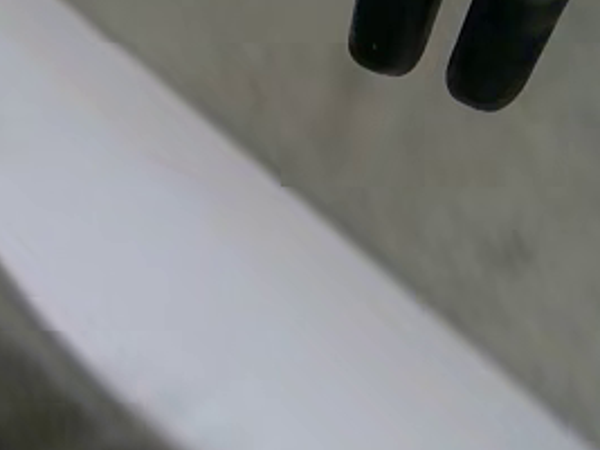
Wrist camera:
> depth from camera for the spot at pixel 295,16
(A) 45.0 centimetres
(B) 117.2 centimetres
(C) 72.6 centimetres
C
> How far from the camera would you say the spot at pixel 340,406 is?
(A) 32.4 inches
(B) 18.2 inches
B
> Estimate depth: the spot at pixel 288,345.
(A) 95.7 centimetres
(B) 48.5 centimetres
B
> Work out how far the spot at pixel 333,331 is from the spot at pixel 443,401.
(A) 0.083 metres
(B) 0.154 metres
A
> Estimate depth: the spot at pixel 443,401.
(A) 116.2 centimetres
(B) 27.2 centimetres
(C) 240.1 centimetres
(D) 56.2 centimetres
D
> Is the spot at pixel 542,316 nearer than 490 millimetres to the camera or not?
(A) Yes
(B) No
B
